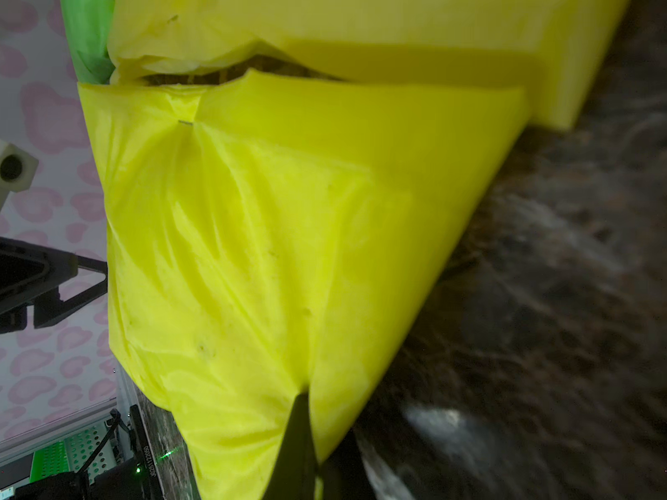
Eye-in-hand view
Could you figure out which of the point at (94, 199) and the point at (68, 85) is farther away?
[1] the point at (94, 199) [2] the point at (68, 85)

1

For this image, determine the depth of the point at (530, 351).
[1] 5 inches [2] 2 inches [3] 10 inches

2

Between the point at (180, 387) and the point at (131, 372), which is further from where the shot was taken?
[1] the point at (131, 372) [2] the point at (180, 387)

1

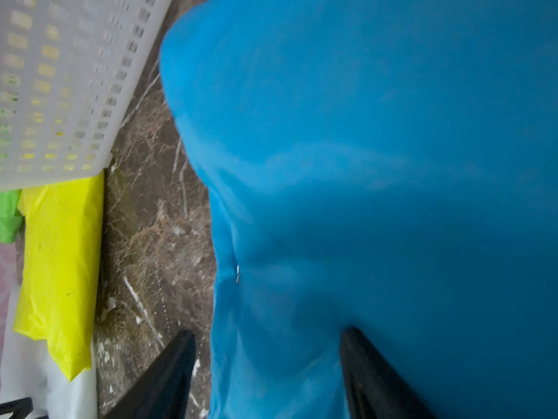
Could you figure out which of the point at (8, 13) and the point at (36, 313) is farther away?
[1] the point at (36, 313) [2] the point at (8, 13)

1

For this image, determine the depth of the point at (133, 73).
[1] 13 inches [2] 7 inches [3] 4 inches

2

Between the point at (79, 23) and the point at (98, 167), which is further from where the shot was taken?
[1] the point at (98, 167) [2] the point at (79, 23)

1

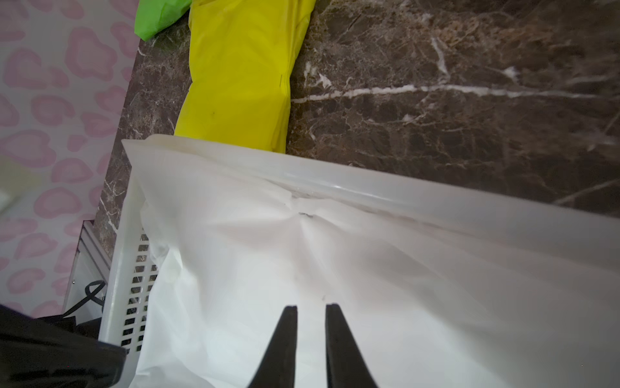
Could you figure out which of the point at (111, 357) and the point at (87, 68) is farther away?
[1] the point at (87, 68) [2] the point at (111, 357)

1

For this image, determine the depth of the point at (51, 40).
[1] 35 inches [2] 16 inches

2

